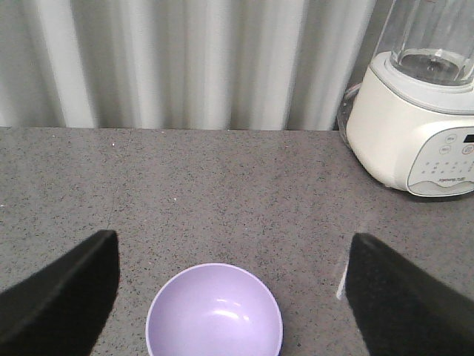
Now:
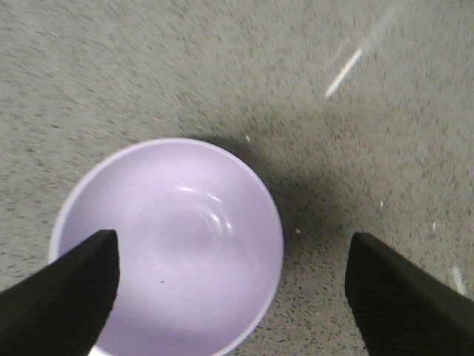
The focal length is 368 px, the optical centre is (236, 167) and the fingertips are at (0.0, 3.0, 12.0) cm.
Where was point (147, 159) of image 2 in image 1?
[193, 280]
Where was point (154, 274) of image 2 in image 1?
out of view
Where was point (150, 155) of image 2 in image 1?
[195, 276]
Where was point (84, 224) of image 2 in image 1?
[157, 330]
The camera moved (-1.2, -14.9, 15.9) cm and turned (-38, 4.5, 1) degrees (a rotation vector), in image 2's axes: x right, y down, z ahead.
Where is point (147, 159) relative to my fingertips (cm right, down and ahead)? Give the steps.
In image 1: (193, 280)
Lens distortion: small
Corrected for the turn = (193, 280) rotated by (38, -4.5, -1) degrees = (161, 27)
Parallax in y = 27 - 159 = -132 px
Pixels from centre = 27 - 167 = -140 px
Depth = (focal length * move down - pixels from centre * move ahead) / parallax = (368 * (-14.9) - (-140) * 15.9) / (-132) = (-5483.2 - (-2226)) / (-132) = -3257.2 / (-132) = 24.7 cm
Right of the camera = (x - centre x) * depth / focal length = (147 - 236) * 24.7 / 368 = -6.0 cm
Down from the camera = (y - centre y) * depth / focal length = (159 - 167) * 24.7 / 368 = -0.5 cm
From the fingertips = (right, down, depth) - fingertips = (-6.0, -0.5, 24.7) - (0.0, 3.0, 12.0) = (-6.0, -3.5, 12.7) cm
If I closed now, would that point be between the fingertips? no
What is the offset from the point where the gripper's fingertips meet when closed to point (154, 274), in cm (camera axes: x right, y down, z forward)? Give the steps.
In image 1: out of view, so can't triangulate
Depth by eye: about 25.2 cm
Right of the camera = (x - centre x) * depth / focal length = (154 - 236) * 25.2 / 368 = -5.6 cm
Down from the camera = (y - centre y) * depth / focal length = (274 - 167) * 25.2 / 368 = 7.3 cm
From the fingertips = (right, down, depth) - fingertips = (-5.6, 7.3, 25.2) - (0.0, 3.0, 12.0) = (-5.6, 4.3, 13.2) cm
If I closed now, would that point be between the fingertips? no
